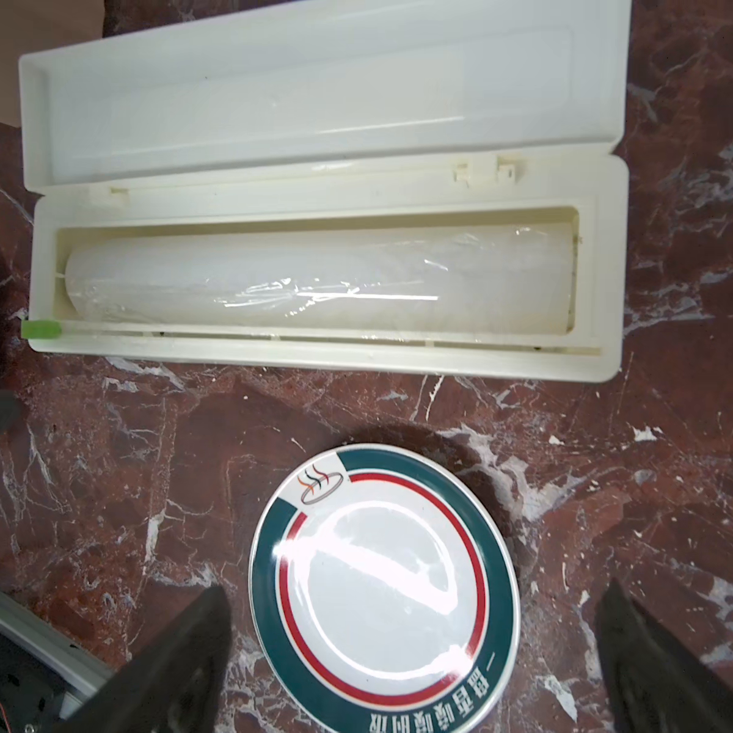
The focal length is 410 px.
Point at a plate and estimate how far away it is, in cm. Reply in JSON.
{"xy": [383, 584], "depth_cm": 27.8}
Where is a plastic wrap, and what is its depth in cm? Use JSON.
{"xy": [320, 286], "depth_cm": 21.6}
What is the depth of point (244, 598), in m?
0.309
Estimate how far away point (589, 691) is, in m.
0.249
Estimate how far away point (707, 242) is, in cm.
23.4
